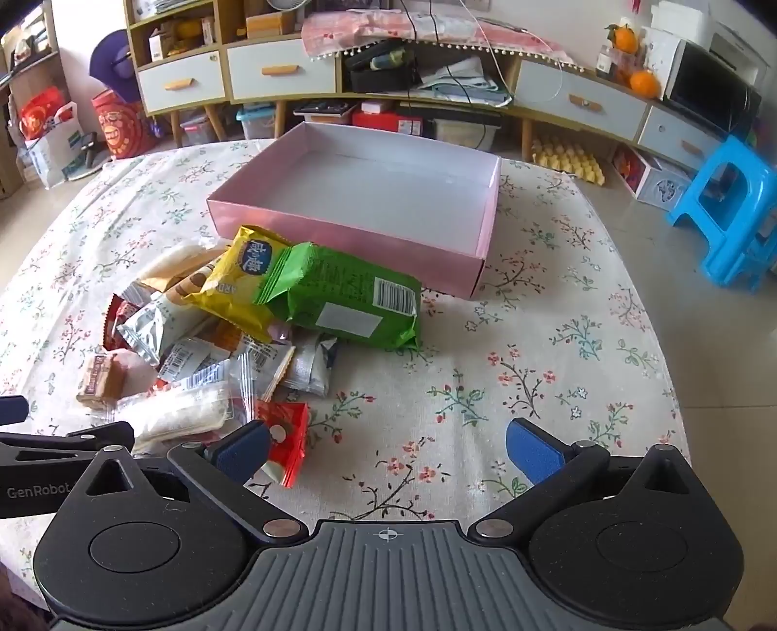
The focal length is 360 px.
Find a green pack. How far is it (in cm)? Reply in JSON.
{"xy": [319, 288], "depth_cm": 20.3}
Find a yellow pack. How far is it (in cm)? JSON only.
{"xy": [228, 292], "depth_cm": 20.7}
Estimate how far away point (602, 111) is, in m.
0.82
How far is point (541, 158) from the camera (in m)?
1.05
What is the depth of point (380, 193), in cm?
35.7
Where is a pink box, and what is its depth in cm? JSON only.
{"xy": [411, 205], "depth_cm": 34.9}
